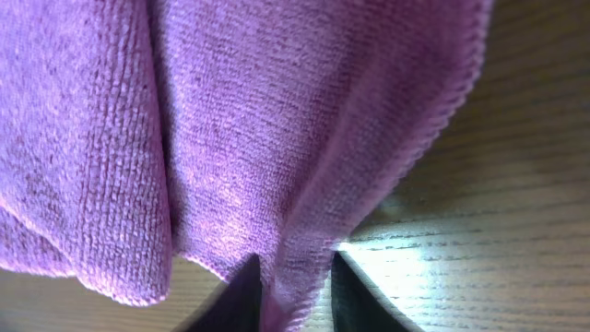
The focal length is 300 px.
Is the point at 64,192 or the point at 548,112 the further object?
the point at 64,192

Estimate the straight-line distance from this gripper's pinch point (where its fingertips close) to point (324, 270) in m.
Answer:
0.01

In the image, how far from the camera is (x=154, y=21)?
0.289 ft

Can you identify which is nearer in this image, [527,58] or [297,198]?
[527,58]

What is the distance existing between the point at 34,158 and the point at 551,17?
155 millimetres

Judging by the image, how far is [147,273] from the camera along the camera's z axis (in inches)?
4.15

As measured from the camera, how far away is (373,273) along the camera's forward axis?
0.11m

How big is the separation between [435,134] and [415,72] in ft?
0.06

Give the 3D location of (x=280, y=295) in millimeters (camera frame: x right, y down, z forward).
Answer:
(-4, 47, 106)

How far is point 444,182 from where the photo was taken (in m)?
0.09

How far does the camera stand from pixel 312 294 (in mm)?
105

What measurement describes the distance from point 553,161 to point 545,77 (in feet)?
0.07

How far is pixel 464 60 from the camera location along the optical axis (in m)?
0.07

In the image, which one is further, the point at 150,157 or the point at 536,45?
the point at 150,157

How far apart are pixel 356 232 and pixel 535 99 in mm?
62

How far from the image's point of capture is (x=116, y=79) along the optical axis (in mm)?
88

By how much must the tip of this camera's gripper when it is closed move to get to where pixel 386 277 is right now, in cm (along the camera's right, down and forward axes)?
(3.3, 0.5, 1.0)

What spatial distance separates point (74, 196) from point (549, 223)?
143 millimetres

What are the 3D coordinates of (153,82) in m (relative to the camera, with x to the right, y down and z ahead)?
(-0.044, -0.026, 0.094)

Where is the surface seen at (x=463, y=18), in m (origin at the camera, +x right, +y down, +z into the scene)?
(0.040, -0.034, 0.069)

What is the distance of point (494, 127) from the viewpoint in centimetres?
7.7

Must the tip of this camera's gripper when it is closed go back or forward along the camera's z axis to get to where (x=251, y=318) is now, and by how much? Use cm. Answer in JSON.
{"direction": "back", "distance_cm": 1.9}

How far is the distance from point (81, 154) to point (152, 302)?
0.06 metres

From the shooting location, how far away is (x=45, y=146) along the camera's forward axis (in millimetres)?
100

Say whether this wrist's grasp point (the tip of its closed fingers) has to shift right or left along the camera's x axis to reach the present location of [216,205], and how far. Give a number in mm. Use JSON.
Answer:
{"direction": "left", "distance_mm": 28}
